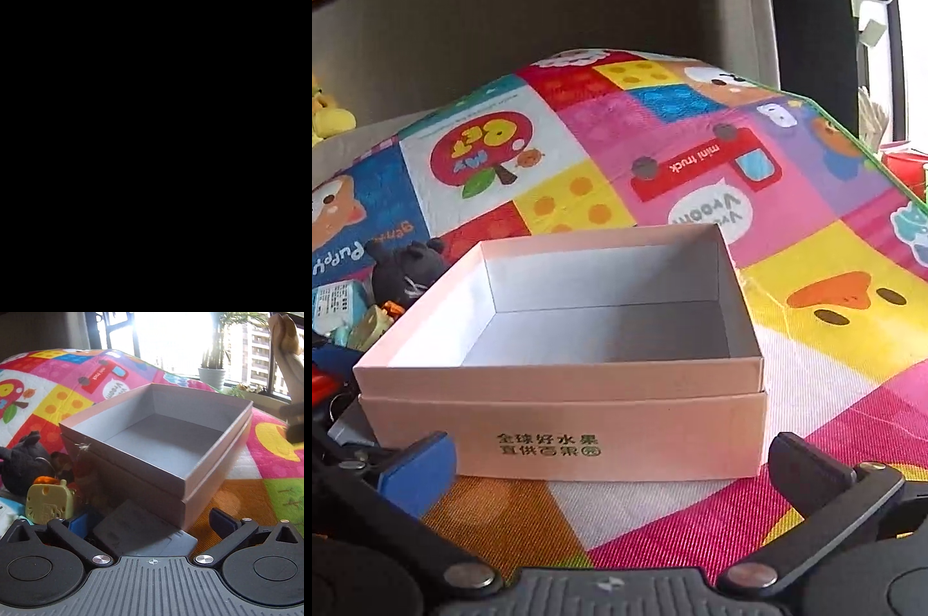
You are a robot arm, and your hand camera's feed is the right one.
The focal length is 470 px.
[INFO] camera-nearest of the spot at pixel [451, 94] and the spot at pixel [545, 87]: The spot at pixel [545, 87]
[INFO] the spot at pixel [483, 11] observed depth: 116.9 cm
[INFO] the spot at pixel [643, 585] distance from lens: 5.2 cm
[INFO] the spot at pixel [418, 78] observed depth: 124.0 cm
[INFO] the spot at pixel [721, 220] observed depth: 47.7 cm
